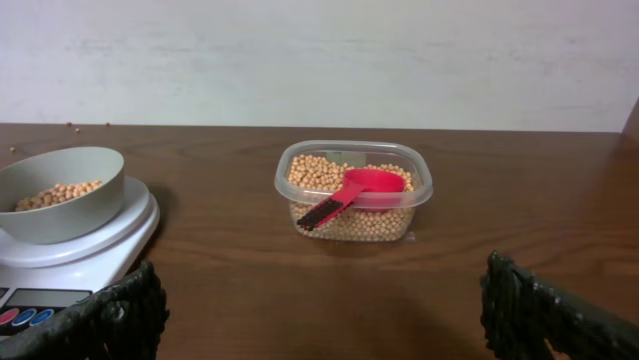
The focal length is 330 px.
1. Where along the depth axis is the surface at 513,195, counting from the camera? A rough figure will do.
42 cm
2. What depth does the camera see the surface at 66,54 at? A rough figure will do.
55 cm
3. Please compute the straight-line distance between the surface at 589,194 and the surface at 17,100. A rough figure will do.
94 cm
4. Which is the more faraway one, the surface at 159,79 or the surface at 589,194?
the surface at 159,79
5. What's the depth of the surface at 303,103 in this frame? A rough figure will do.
59 cm
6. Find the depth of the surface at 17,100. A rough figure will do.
59 cm
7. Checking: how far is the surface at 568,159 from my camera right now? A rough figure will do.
51 cm
